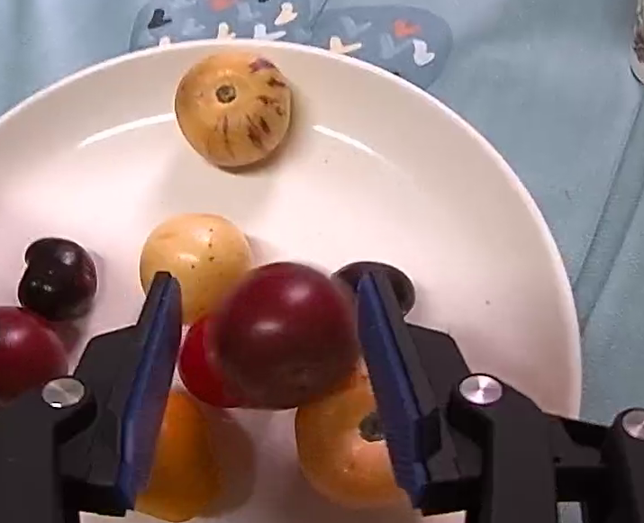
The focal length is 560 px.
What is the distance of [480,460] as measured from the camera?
0.076 meters

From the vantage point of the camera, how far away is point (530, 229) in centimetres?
17.2

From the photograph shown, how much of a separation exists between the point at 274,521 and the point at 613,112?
214 mm

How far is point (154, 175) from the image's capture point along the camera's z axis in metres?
0.222

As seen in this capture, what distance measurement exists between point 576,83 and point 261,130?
150 mm

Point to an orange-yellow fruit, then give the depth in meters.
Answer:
(348,445), 0.145 meters

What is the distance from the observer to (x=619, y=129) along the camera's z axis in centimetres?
21.7

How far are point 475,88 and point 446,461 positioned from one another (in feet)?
0.643

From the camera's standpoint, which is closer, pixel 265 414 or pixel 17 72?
pixel 265 414

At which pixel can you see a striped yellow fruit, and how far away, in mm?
(233,108), 196 mm

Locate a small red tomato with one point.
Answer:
[202, 369]

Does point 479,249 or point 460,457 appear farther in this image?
point 479,249

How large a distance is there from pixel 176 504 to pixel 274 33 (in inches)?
8.62

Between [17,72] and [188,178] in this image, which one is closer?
[188,178]

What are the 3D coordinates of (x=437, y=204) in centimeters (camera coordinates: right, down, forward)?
(4.2, -2.0, 19.6)

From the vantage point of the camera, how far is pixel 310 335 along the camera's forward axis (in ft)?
0.415

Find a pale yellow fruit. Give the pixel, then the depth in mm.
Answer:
(196,256), 169 mm

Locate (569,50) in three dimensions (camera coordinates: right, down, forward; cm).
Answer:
(12.4, -9.7, 23.9)

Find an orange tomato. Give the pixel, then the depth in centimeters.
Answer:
(177, 455), 14.2 centimeters

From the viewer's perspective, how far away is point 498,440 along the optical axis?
0.074 m

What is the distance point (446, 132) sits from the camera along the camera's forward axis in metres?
0.192

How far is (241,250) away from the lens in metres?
0.177
